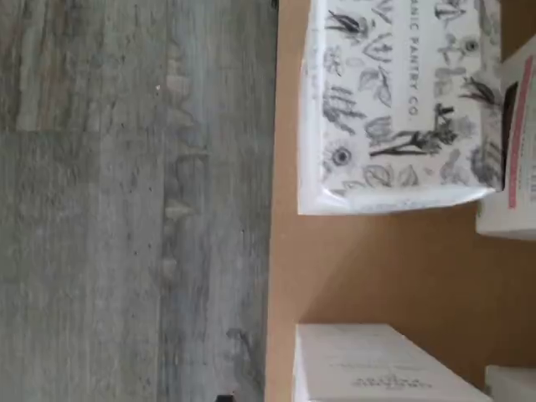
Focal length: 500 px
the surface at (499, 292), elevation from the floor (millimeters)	81
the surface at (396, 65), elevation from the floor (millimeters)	258
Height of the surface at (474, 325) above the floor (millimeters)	80
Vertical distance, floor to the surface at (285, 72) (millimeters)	69
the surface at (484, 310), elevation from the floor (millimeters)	81
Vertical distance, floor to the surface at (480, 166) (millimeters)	262
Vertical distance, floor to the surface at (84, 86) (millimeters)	0
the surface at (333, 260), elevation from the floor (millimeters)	73
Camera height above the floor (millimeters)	433
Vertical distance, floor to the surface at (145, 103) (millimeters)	0
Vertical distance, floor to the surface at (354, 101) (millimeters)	256
